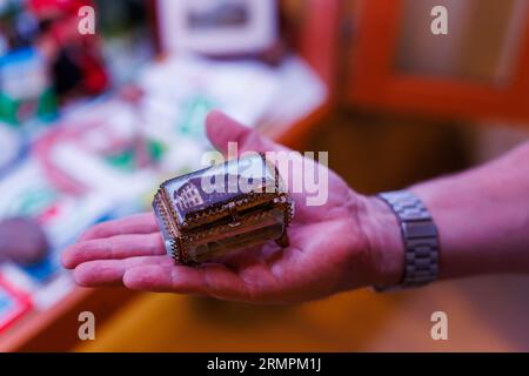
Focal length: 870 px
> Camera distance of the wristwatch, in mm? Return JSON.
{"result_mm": 499}
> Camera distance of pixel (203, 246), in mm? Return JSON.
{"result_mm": 434}
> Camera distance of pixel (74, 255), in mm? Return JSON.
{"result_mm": 440}
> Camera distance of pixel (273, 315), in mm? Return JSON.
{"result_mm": 639}
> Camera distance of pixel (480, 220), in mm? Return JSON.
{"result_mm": 525}
